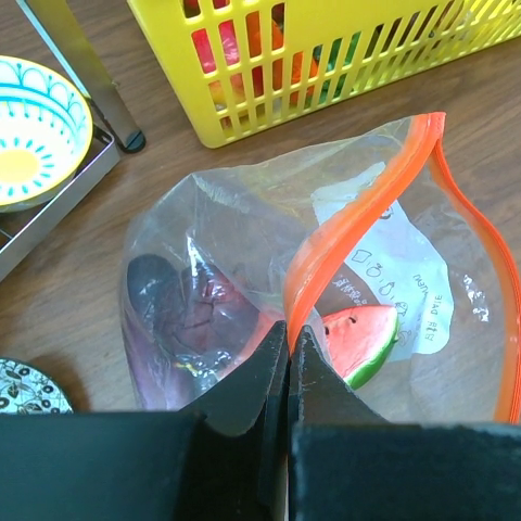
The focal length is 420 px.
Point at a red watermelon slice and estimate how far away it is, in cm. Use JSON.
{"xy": [359, 333], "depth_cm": 26.5}
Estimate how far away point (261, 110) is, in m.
0.334
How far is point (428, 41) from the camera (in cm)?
34.3
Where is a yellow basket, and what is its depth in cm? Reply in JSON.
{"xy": [373, 42], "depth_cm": 32.1}
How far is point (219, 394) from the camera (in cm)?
8.4
